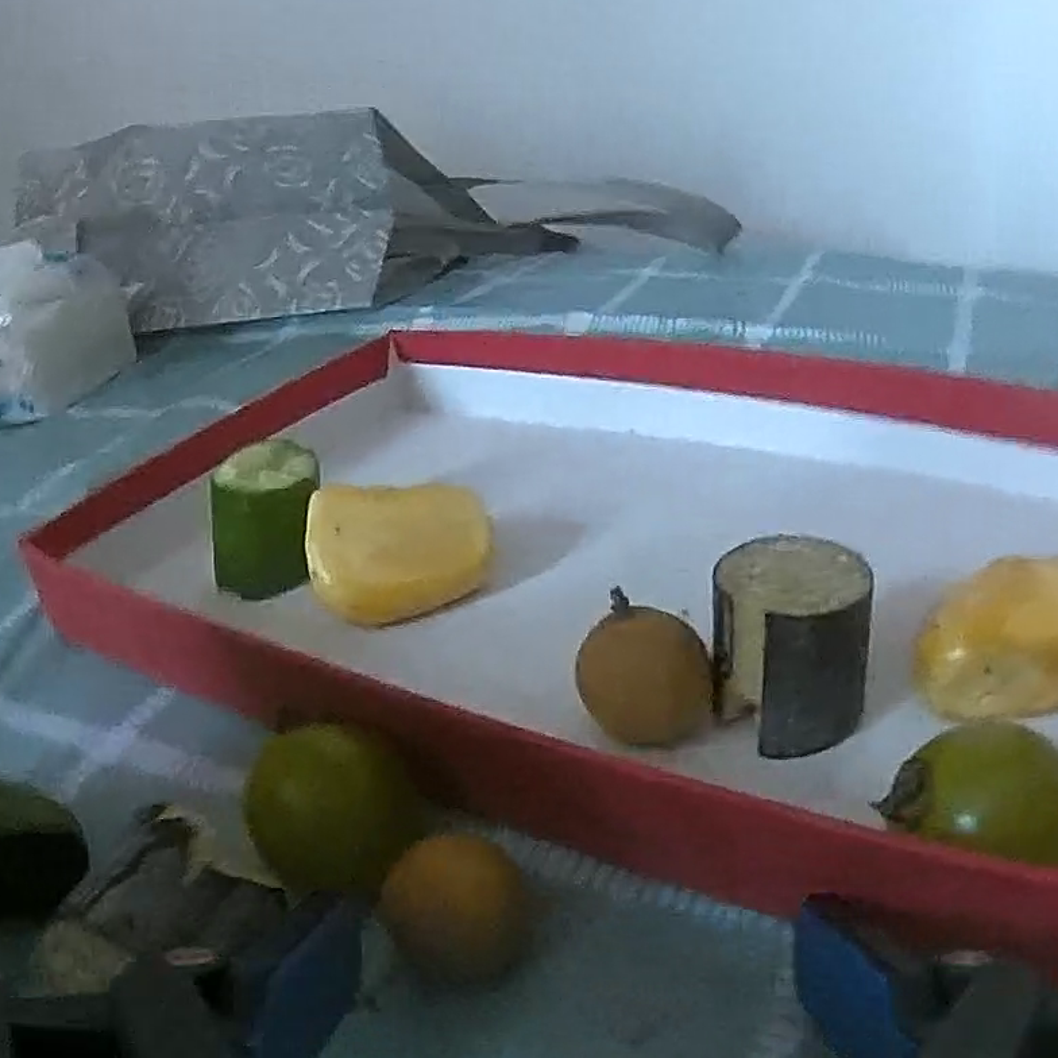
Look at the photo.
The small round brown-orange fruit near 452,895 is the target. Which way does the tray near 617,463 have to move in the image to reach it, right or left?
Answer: left
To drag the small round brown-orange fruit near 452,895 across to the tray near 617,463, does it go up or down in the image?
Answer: up
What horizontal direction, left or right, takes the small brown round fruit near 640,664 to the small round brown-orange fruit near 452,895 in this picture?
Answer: left
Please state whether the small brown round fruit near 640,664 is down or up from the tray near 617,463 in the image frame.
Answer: down
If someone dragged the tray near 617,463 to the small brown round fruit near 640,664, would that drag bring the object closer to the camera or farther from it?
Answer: closer
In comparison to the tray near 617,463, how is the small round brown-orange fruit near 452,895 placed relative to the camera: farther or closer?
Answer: closer
